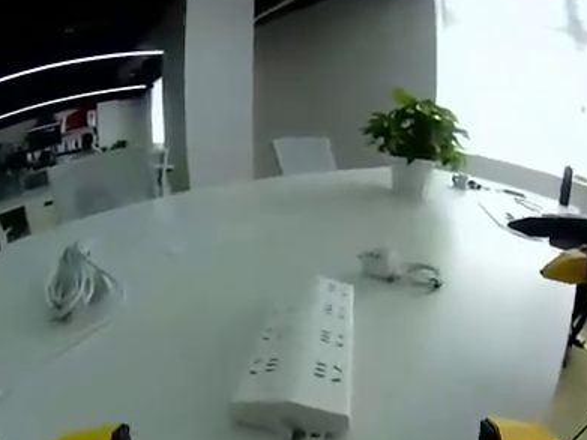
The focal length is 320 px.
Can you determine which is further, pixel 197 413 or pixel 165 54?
pixel 165 54

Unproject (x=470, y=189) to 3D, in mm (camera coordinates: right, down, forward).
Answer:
(772, -162, 1245)

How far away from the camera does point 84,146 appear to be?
13.586 ft

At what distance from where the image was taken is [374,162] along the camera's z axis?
284.2cm

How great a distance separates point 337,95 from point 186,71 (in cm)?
144.3

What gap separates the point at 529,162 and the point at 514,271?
1937mm

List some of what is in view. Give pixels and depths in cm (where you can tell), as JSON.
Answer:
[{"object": "coiled white cable", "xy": [68, 278]}, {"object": "white desk", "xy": [179, 266], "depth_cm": 49.9}]

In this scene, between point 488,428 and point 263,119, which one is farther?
point 263,119

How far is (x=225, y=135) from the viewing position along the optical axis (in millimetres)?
2963

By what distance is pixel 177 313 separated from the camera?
365mm

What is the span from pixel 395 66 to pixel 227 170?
184.3cm

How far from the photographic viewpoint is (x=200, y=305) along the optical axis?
15.01 inches

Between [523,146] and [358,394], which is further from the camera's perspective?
[523,146]

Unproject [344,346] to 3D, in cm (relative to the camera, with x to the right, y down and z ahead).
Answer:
(4.6, 11.2, 26.6)

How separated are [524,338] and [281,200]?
75.3cm

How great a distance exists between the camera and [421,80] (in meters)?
2.328

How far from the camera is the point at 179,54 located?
101.79 inches

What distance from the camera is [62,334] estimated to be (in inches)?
12.22
